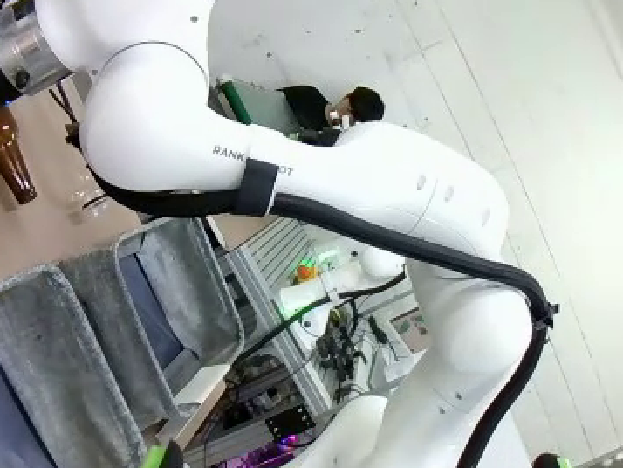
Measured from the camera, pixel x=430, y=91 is 3.53 metres away.
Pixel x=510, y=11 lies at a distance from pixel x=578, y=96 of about 0.62 metres.
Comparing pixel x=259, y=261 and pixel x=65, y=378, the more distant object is pixel x=259, y=261.
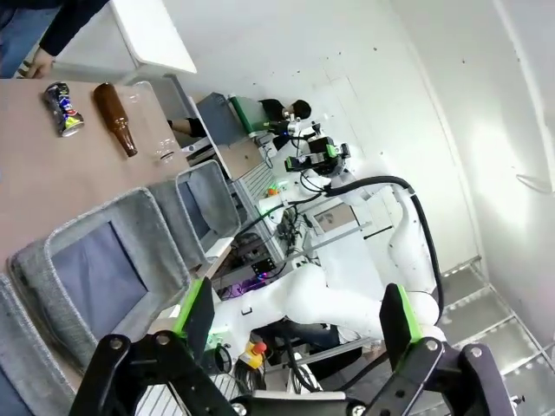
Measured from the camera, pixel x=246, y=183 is 2.03 metres away.
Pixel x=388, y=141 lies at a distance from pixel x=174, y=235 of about 3.28 metres.
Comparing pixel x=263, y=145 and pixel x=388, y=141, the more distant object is pixel x=388, y=141.
